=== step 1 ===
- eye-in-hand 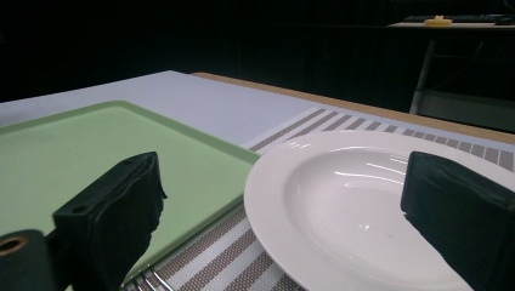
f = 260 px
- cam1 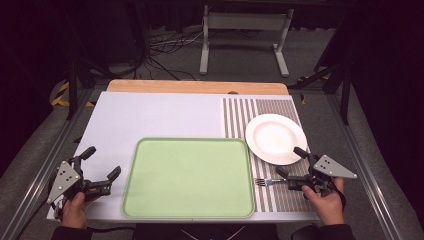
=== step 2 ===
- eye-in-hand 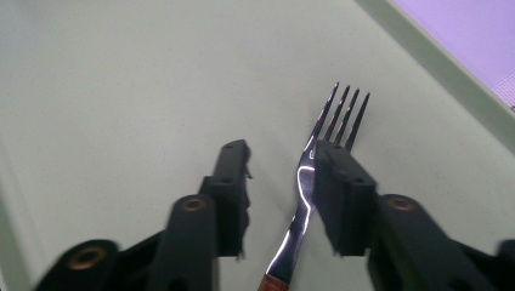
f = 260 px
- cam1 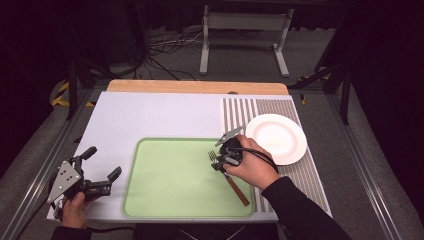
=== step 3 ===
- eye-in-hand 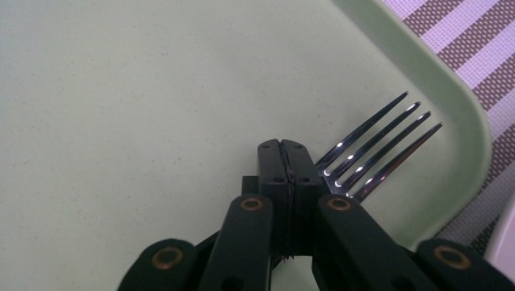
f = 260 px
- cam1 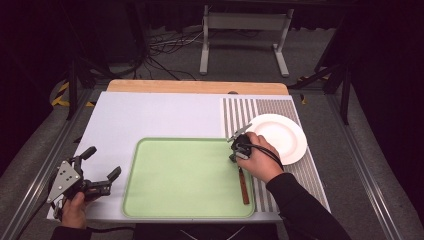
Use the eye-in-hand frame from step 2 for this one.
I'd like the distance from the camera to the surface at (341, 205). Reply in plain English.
The picture puts the surface at (341, 205) at a depth of 3.0 inches.
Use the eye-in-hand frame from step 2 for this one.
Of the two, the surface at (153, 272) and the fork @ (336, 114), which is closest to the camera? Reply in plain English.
Of the surface at (153, 272) and the fork @ (336, 114), nearest the camera position is the surface at (153, 272).
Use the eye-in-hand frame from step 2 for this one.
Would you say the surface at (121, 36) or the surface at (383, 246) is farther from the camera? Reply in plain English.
Of the surface at (121, 36) and the surface at (383, 246), the camera is farther from the surface at (121, 36).
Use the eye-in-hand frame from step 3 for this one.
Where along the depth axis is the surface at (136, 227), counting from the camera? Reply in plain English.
The estimated depth of the surface at (136, 227) from the camera is 4.4 inches.
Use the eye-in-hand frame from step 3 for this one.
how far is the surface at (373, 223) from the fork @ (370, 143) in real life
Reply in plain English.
The real-world distance between the fork @ (370, 143) and the surface at (373, 223) is approximately 2.4 inches.
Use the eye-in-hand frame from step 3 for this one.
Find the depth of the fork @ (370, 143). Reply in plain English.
The camera is separated from the fork @ (370, 143) by 4.6 inches.
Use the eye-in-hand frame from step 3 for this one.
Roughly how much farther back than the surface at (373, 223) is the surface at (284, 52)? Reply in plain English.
From the camera, the surface at (284, 52) is more distant than the surface at (373, 223) by 2.5 inches.
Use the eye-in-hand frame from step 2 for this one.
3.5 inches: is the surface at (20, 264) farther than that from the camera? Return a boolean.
True
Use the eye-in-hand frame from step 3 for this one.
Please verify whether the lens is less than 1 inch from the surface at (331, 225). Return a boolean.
False
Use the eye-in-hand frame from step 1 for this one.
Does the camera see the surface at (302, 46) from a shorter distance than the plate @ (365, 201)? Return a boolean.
False
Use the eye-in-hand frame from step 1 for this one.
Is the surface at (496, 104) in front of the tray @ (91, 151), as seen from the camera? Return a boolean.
False
